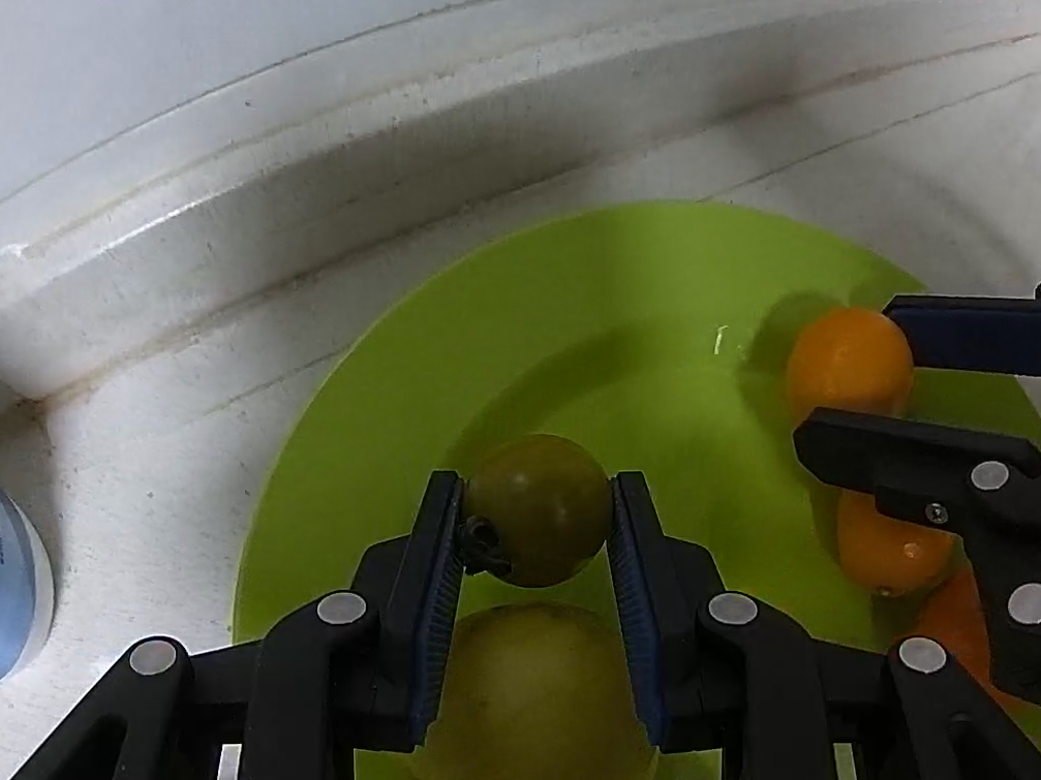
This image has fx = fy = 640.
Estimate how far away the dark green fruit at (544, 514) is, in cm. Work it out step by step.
True span ≈ 2.6 cm
Edge pixels: (508, 443), (574, 572)
Apparent span = √((574 − 508)² + (572 − 443)²) = 145 px
Distance from the camera = focal length × true span / apparent span = 640 × 2.6 / 145 = 11.5 cm
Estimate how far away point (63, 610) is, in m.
0.127
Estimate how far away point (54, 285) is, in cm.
13.1
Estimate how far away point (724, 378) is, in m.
0.164
